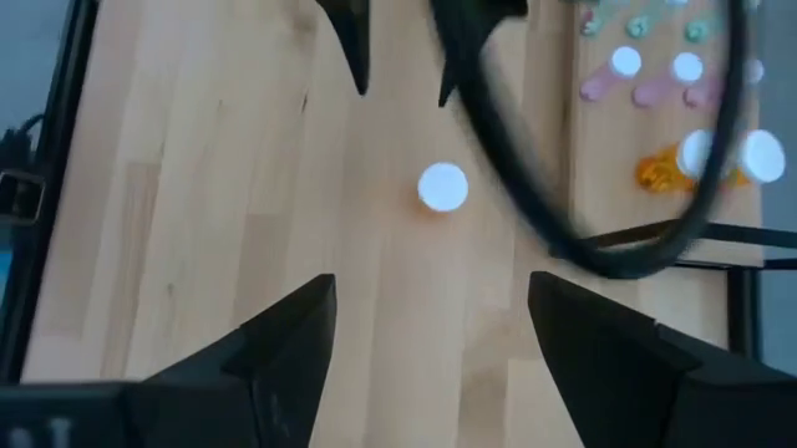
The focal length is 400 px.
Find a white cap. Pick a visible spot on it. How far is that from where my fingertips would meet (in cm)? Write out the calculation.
Where the fingertips would meet: at (436, 290), depth ≈ 10.9 cm
White cap: at (443, 181), depth ≈ 36.5 cm
Ahead = object depth - fingertip depth = 36.5 - 10.9 = 25.6 cm
Right of the fingertips ≈ 3.1 cm
Down from the fingertips ≈ -5.5 cm
Straight-line distance = √(ahead² + right² + down²) = √(25.6² + 3.1² + (-5.5)²) = 26.4 cm
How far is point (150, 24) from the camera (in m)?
0.44
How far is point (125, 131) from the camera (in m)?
0.42
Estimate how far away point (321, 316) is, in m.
0.09
